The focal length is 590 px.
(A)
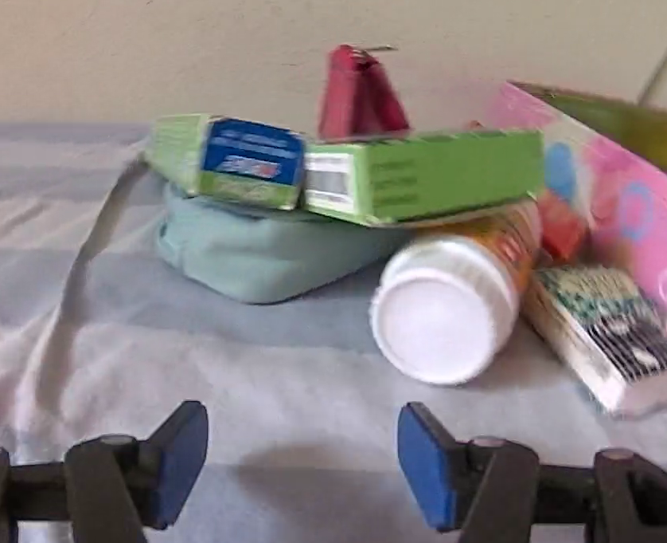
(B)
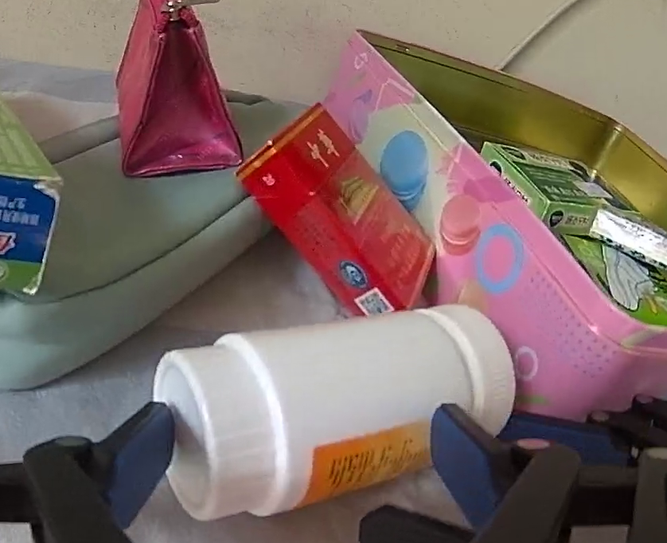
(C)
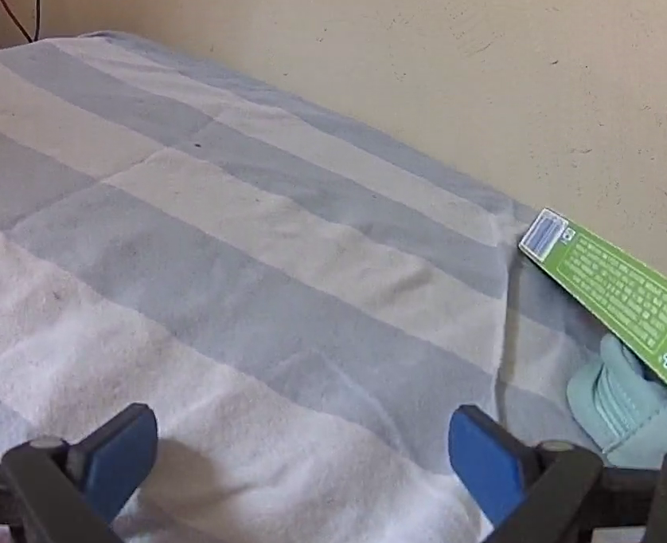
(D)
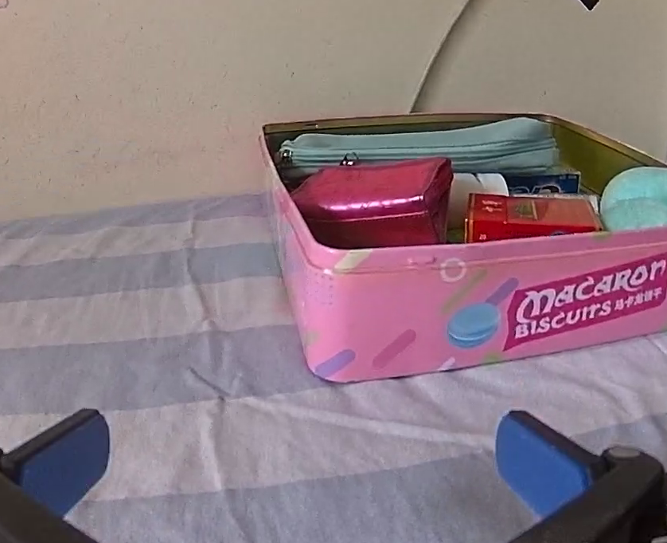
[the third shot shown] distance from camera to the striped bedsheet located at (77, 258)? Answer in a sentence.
The striped bedsheet located at (77, 258) sits 209 mm from the camera.

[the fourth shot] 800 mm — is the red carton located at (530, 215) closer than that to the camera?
Yes.

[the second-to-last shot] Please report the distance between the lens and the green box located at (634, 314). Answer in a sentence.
The green box located at (634, 314) is at a depth of 211 mm.

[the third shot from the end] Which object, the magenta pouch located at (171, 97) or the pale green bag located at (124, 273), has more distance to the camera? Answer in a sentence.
Checking the magenta pouch located at (171, 97) against the pale green bag located at (124, 273), the farther from the camera turns out to be the magenta pouch.

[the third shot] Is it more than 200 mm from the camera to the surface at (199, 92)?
Yes.

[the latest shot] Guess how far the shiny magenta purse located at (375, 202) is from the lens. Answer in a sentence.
The shiny magenta purse located at (375, 202) sits 356 mm from the camera.

